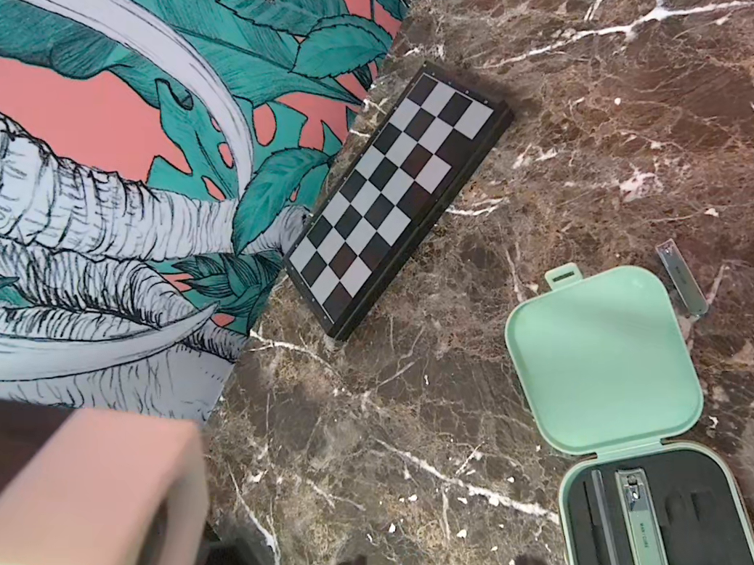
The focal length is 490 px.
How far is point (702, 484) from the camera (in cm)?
30.0
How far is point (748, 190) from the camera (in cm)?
35.2
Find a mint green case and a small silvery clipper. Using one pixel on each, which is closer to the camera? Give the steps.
Mint green case: pixel (603, 356), depth: about 31.8 cm
Small silvery clipper: pixel (682, 278), depth: about 35.1 cm
Depths: 31.8 < 35.1
Closer: mint green case
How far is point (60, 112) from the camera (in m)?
0.48
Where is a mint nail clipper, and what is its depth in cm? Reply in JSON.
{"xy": [649, 545], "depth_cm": 30.0}
